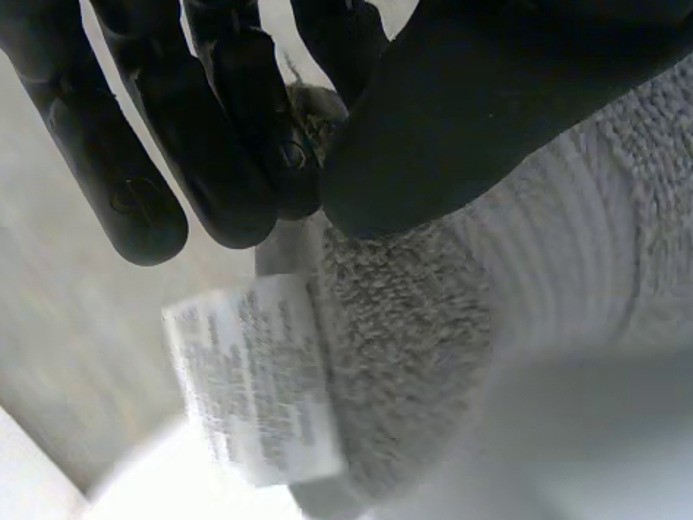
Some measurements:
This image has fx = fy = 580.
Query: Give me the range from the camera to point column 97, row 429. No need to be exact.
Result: From the lens, point column 97, row 429 is about 62 cm away.
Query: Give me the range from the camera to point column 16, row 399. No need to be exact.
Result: From the lens, point column 16, row 399 is about 60 cm away.
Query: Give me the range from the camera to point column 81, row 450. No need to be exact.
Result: From the lens, point column 81, row 450 is about 62 cm away.
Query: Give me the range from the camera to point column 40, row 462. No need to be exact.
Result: From the lens, point column 40, row 462 is about 58 cm away.
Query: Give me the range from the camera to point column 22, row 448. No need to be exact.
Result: From the lens, point column 22, row 448 is about 57 cm away.
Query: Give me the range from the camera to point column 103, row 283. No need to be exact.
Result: From the lens, point column 103, row 283 is about 60 cm away.
